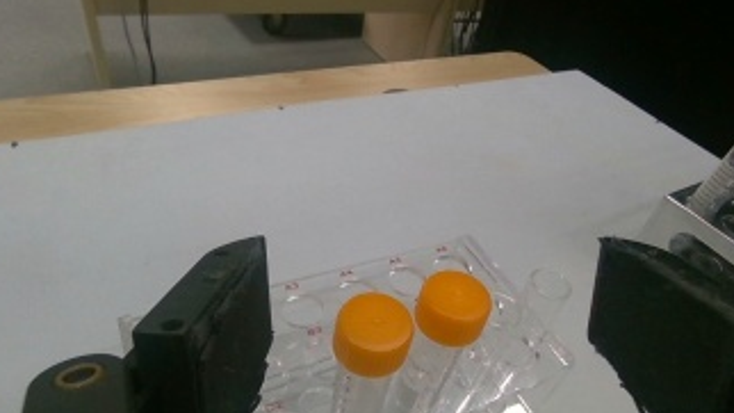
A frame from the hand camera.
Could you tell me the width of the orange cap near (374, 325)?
0.8 inches
